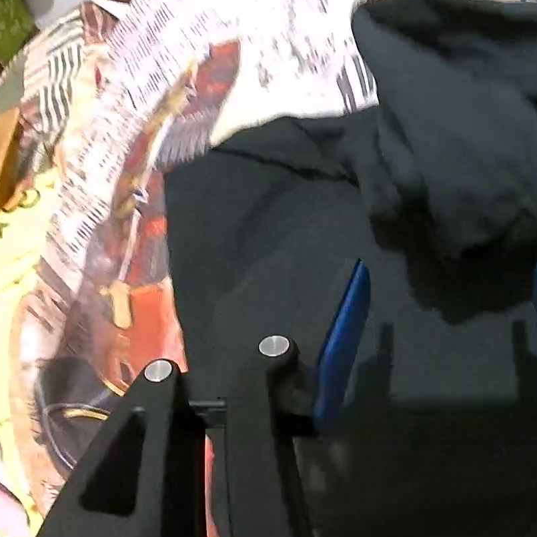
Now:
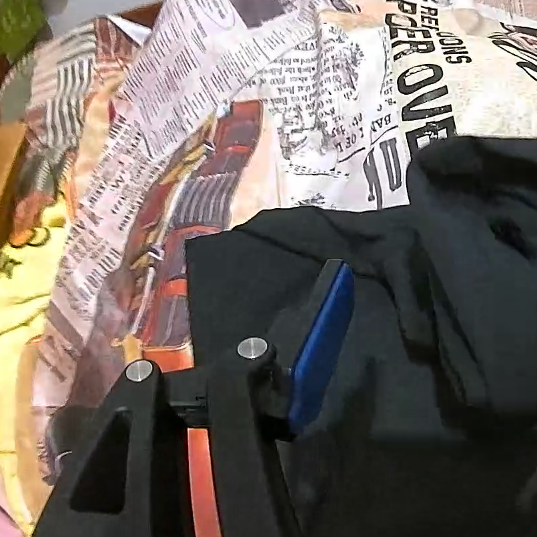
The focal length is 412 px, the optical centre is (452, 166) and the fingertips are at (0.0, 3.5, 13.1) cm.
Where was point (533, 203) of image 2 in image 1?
[487, 52]
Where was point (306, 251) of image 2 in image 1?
[278, 159]
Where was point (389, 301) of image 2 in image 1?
[358, 198]
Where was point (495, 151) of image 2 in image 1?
[446, 3]
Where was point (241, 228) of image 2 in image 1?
[217, 149]
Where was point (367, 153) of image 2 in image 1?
[340, 69]
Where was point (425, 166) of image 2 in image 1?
[374, 15]
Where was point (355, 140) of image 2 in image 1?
[329, 59]
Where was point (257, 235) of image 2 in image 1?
[232, 152]
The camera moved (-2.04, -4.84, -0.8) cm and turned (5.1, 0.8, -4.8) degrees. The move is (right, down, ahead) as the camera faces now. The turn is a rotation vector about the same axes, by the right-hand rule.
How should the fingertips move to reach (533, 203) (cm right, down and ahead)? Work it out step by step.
Same point in image 1: (487, 52)
Lens distortion: small
With the camera's turn undone = (487, 52) rotated by (-5.1, -0.8, 4.8) degrees = (488, 94)
Parallax in y = 94 - 203 = -109 px
Pixels from centre = 94 - 166 = -72 px
Depth = (focal length * move down - pixels from centre * move ahead) / parallax = (412 * (-4.84) - (-72) * (-0.8)) / (-109) = (-1994.08 - 57.6) / (-109) = -2051.68 / (-109) = 18.8 cm
Right of the camera = (x - centre x) * depth / focal length = (533 - 452) * 18.8 / 412 = 3.7 cm
Down from the camera = (y - centre y) * depth / focal length = (203 - 166) * 18.8 / 412 = 1.7 cm
From the fingertips = (right, down, depth) - fingertips = (3.7, 1.7, 18.8) - (0.0, 3.5, 13.1) = (3.7, -1.8, 5.7) cm
Between the fingers? no
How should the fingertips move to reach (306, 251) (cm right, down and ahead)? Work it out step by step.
Same point in image 1: (278, 159)
Lens distortion: too large to triangulate
Estimated depth ~ 25.8 cm
Right of the camera ~ -9.8 cm
Down from the camera ~ 5.7 cm
From the fingertips = (right, down, depth) - fingertips = (-9.8, 5.7, 25.8) - (0.0, 3.5, 13.1) = (-9.8, 2.2, 12.7) cm
Between the fingers? no
